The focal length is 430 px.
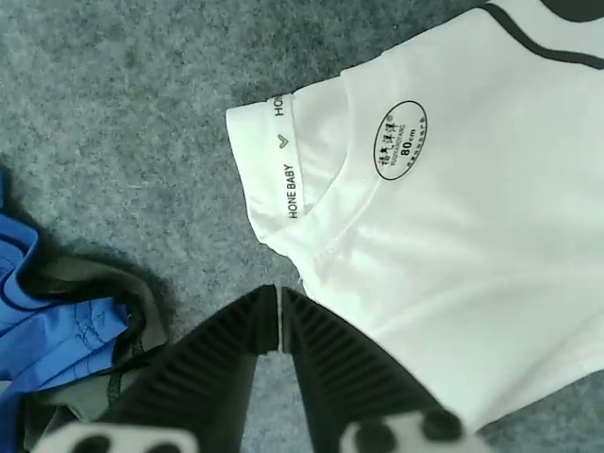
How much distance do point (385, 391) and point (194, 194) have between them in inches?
5.42

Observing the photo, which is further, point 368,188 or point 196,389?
point 368,188

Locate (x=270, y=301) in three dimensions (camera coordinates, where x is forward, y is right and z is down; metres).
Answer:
(0.125, -0.009, 0.022)

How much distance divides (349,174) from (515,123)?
76mm

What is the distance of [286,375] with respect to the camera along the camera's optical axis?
23.3 centimetres

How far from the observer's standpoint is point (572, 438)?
24.8cm

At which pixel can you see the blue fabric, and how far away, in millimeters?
[47,322], 192 millimeters

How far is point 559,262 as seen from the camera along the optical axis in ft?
0.689

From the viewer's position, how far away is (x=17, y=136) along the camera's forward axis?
19.0cm

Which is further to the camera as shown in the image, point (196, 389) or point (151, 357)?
point (151, 357)

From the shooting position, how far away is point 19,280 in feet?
0.601

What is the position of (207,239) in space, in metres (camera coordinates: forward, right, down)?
(0.206, -0.045, 0.006)

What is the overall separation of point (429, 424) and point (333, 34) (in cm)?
15.3

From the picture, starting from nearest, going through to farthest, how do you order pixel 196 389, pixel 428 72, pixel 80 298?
pixel 196 389 → pixel 428 72 → pixel 80 298

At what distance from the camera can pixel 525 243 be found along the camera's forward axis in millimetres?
206

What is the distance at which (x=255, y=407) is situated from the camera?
0.240 metres

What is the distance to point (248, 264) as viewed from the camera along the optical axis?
211mm

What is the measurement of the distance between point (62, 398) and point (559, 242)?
25.0cm
